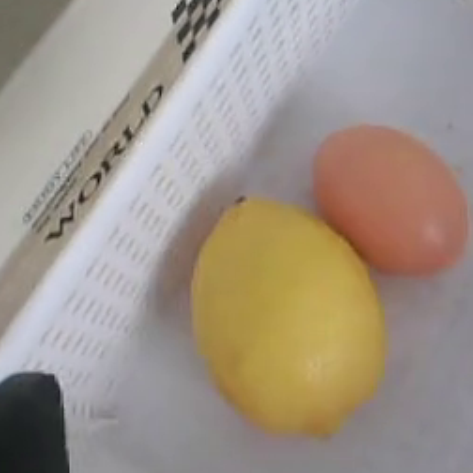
**Question:** Want the egg near [387, 192] farther from the image centre? Push it from which side, right or left?
**Answer:** left

**Question:** In a Ken Burns effect going from the lemon to the egg near [387, 192], does the view drift right or left?
**Answer:** right

**Question:** Trimming the image from the bottom edge upward, which of the egg near [387, 192] or the lemon stays visible longer?
**Answer:** the egg

**Question:** In a top-to-bottom list of what's in the photo, would the egg near [387, 192] be placed ahead of the lemon?
**Answer:** yes

